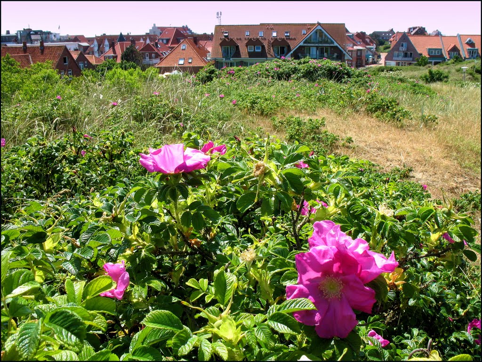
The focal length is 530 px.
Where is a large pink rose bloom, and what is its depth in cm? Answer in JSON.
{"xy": [335, 280], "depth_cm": 43.4}
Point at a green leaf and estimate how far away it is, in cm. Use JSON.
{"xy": [67, 328], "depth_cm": 42.4}
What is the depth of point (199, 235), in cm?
47.1
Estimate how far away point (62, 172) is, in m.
0.57
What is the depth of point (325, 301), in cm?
43.3
